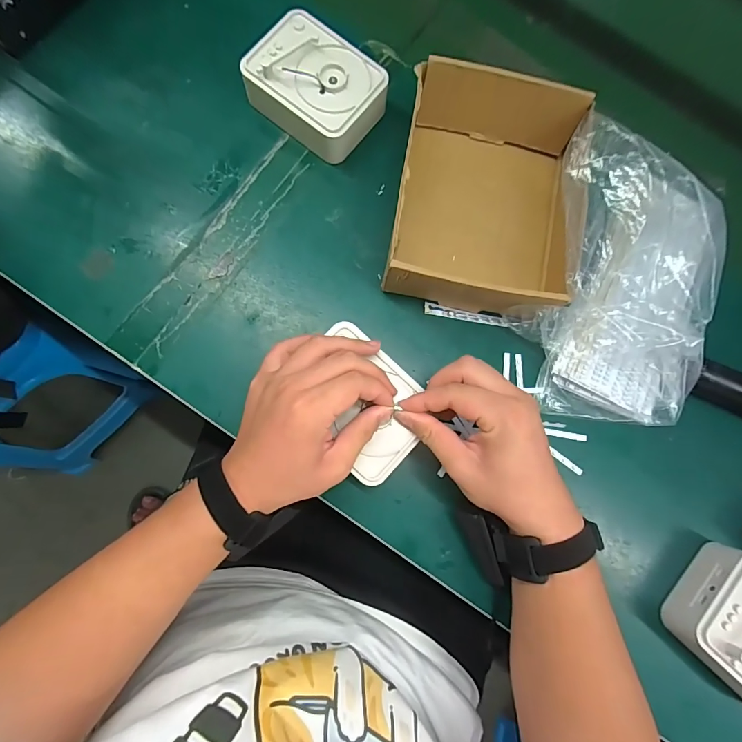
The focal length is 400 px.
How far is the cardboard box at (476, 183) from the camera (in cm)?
40.5
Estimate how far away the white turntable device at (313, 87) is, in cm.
42.2
